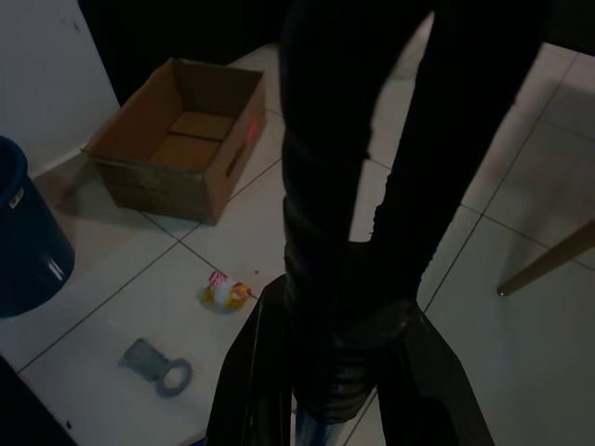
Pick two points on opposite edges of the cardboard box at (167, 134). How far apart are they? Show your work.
Real size ≈ 37.8 cm
Edge pixels: (107, 123), (252, 151)
Size in the image = √((252 - 107)² + (151 - 123)²) = 148 px
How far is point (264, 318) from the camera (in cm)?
7.9
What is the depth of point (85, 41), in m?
0.869
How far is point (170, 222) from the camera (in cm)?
96.4
